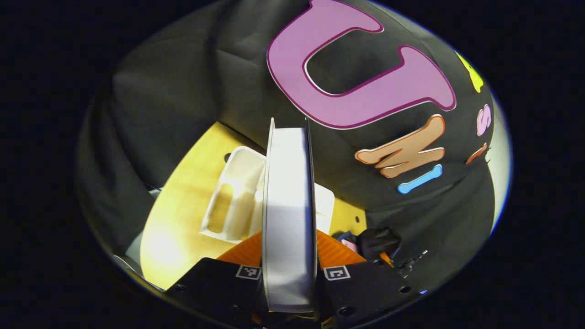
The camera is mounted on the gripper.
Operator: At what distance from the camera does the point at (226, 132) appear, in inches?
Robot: Looks like 19.6 inches.
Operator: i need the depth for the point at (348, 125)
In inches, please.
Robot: Looks like 9.4 inches.
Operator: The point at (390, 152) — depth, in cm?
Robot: I'd estimate 35.2 centimetres.
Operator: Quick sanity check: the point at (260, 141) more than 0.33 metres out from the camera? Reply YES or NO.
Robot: YES.
